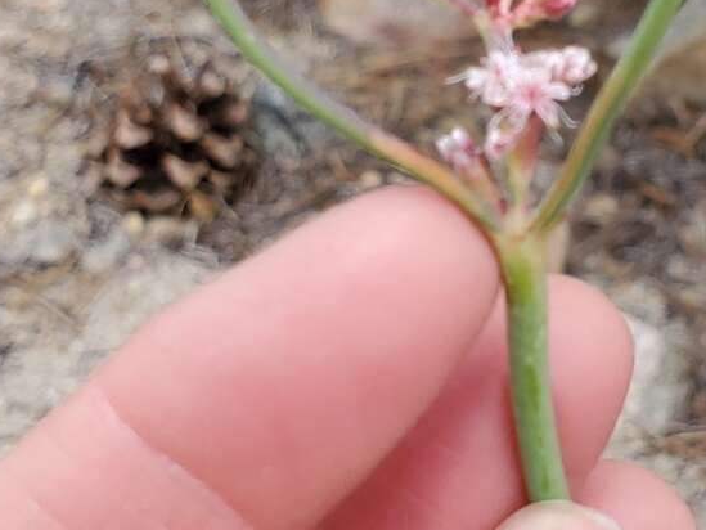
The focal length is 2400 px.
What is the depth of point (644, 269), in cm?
83.0
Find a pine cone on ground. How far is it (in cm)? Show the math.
Location: (175, 137)
Edges: (165, 50), (189, 219)
Size in the image = √((189 - 165)² + (219 - 50)²) = 171 px
True size ≈ 6.0 cm
Depth = focal length · true size / size in the image = 2400 · 6.0 / 171 = 84.2 cm
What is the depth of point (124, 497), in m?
0.439
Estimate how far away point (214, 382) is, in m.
0.428
